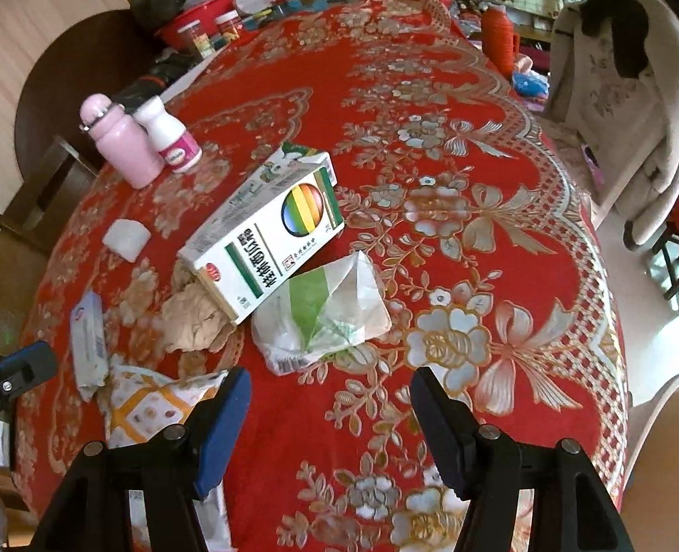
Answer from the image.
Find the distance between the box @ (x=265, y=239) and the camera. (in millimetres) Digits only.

164

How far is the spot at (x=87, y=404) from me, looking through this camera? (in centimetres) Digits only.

19.6

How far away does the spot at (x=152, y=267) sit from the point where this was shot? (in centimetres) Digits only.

25.8

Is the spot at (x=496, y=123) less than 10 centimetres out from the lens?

No.

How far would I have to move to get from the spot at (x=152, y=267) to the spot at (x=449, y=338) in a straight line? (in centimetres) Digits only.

27.3

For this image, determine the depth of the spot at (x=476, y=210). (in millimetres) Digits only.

200

